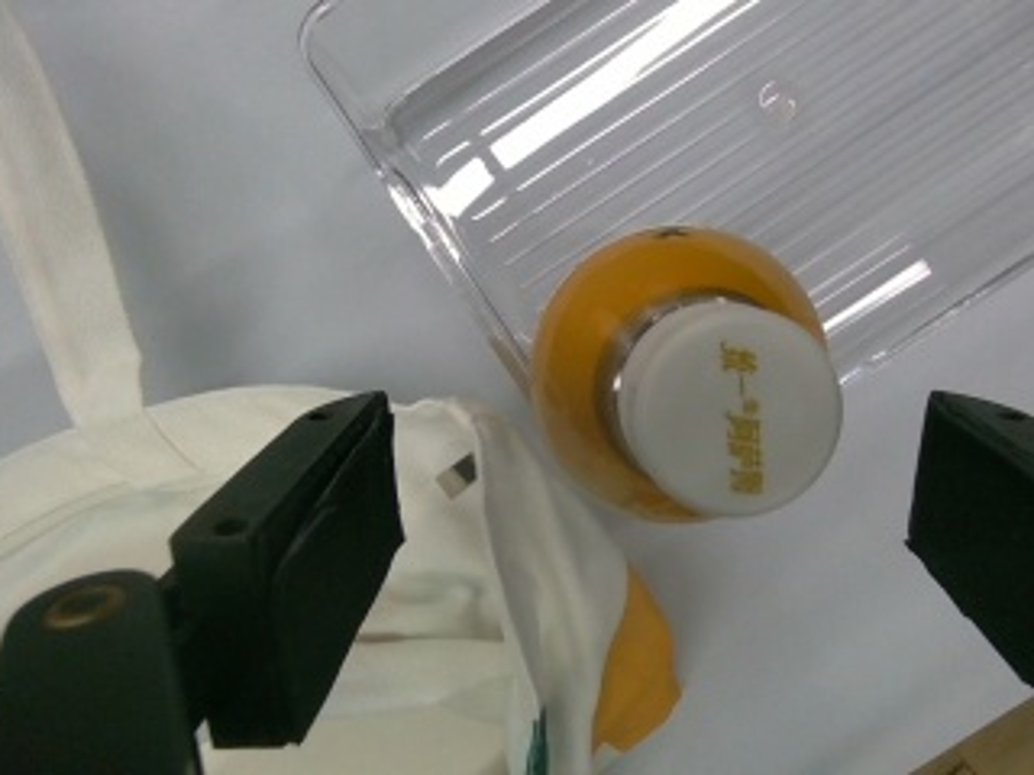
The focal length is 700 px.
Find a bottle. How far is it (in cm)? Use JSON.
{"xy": [686, 392], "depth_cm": 9.6}
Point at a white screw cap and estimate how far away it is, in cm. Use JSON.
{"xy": [728, 392], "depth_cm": 9.6}
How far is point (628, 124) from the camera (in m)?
0.25
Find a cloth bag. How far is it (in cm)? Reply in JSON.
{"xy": [567, 702], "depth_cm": 19.0}
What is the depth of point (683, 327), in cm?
9.6
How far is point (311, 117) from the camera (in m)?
0.25
